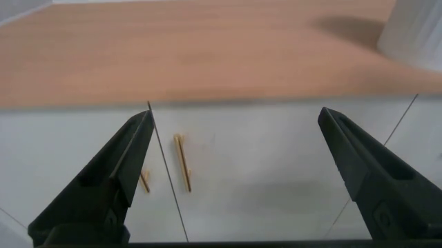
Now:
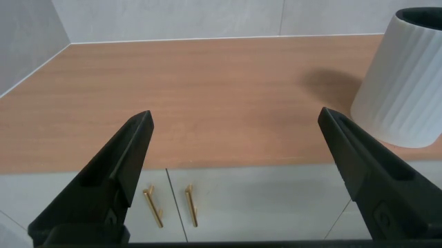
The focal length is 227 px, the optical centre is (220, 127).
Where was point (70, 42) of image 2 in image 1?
[52, 1]
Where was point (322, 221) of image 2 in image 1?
[341, 190]
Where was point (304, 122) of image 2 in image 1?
[322, 55]
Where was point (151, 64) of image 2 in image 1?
[141, 16]
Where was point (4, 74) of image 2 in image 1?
out of view
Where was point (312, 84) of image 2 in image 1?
[327, 27]
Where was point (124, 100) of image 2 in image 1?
[104, 41]
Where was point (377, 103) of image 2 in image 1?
[420, 18]
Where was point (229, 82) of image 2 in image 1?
[229, 26]
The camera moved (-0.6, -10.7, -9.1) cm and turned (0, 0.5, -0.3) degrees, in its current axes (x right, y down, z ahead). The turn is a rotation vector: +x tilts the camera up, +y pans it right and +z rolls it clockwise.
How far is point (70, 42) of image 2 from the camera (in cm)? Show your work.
In image 1: (52, 1)
Lens distortion: small
Corrected for the turn = (52, 1) rotated by (0, -0.5, 0.3) degrees = (50, -1)
Parallax in y = -1 − 42 = -43 px
Pixels from centre = -1 − 127 = -128 px
Depth = (focal length × move down − pixels from centre × move ahead) ÷ parallax = (227 × (-10.7) − (-128) × (-9.1)) ÷ (-43) = (-2428.9 − 1164.8) ÷ (-43) = -3593.7 ÷ (-43) = 83.6 cm
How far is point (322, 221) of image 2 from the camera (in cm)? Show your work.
In image 1: (341, 190)
Lens distortion: small
Corrected for the turn = (341, 190) rotated by (0, -0.5, 0.3) degrees = (338, 190)
Parallax in y = 190 − 221 = -31 px
Pixels from centre = 190 − 127 = 63 px
Depth = (focal length × move down − pixels from centre × move ahead) ÷ parallax = (227 × (-10.7) − 63 × (-9.1)) ÷ (-31) = (-2428.9 − (-573.3)) ÷ (-31) = -1855.6 ÷ (-31) = 59.9 cm
